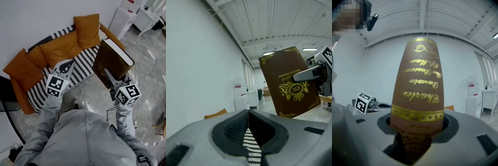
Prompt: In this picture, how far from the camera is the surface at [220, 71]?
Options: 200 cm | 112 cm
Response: 112 cm

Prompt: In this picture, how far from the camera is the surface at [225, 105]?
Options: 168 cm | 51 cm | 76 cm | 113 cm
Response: 113 cm

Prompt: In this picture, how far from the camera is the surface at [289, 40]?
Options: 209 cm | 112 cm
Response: 209 cm

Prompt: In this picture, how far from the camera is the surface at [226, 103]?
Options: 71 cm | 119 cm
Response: 119 cm

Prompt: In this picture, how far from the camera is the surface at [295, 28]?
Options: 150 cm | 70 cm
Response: 150 cm

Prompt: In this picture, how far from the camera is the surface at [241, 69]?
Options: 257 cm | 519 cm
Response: 257 cm

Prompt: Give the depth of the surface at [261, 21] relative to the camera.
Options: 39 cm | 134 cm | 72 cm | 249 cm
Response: 134 cm

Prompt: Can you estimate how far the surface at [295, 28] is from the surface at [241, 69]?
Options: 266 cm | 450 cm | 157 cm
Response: 266 cm

